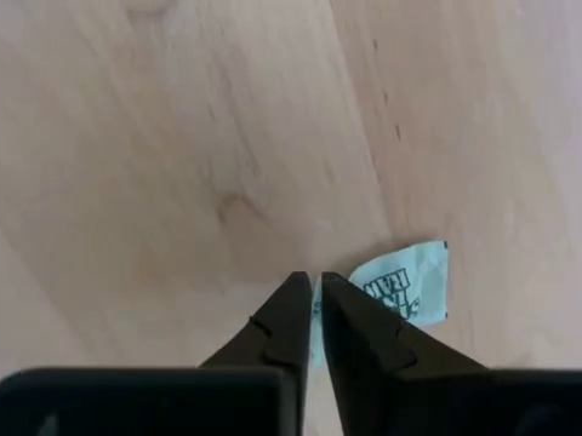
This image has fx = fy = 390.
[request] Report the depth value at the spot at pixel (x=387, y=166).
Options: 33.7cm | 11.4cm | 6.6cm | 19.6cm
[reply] 11.4cm
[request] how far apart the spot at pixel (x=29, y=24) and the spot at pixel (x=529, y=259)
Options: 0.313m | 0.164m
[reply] 0.164m
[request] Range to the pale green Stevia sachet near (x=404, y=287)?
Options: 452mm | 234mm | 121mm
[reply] 121mm
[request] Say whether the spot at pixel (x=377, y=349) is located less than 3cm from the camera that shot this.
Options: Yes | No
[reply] No
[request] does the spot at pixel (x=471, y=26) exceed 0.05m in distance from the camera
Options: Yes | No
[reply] Yes
